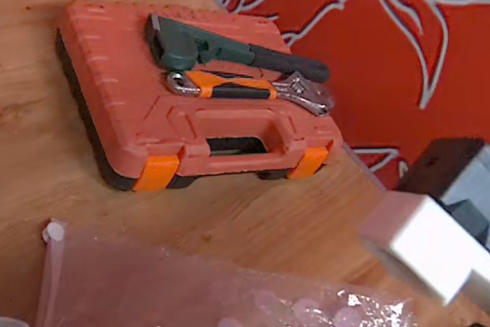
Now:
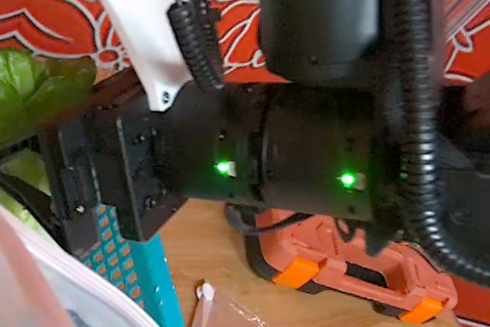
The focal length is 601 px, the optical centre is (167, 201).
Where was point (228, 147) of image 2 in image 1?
moved
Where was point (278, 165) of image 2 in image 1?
moved
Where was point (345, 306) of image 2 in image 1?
[225, 187]
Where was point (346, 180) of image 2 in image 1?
moved
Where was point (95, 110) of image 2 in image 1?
moved
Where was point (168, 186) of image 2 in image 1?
moved
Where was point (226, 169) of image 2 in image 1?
moved
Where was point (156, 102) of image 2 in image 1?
moved
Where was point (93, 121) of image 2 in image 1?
moved
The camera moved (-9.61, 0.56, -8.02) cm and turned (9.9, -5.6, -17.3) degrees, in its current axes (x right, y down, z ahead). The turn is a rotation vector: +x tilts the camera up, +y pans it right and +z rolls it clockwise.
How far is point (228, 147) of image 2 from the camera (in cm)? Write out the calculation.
Same point in image 1: it moved, so can't triangulate
Estimated depth ~ 25.5 cm
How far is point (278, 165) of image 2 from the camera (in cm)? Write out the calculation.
Same point in image 1: it moved, so can't triangulate
Estimated depth ~ 24.3 cm
